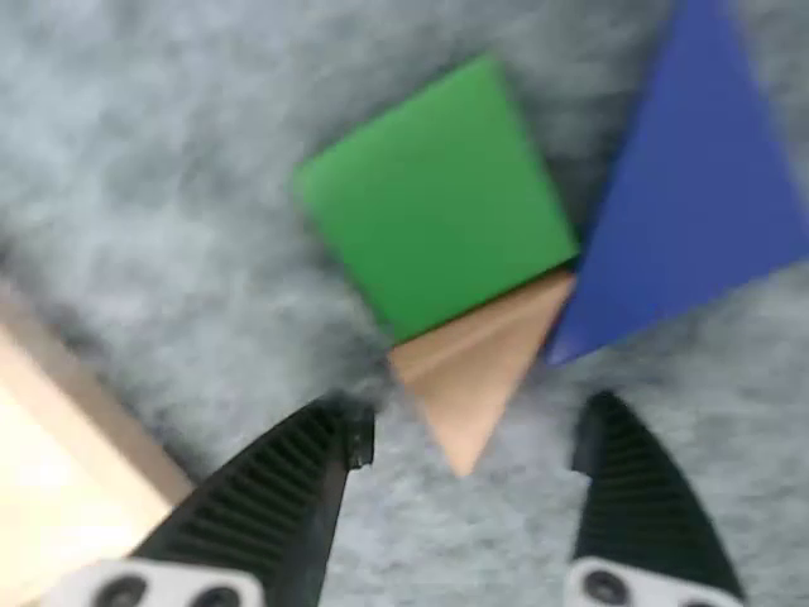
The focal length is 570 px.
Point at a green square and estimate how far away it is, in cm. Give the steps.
Location: (434, 201)
Edges: (339, 254), (533, 153)
Size in the image = √((533 − 339)² + (254 − 153)²) = 219 px
Real size ≈ 3.5 cm
Distance = focal length × real size / size in the image = 570 × 3.5 / 219 = 9.1 cm
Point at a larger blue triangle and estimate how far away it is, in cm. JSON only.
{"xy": [703, 215], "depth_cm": 8.7}
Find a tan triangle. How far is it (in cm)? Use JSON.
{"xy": [464, 367], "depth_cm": 10.4}
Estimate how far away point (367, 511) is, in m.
0.131
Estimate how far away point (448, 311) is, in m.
0.097
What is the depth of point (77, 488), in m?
0.127
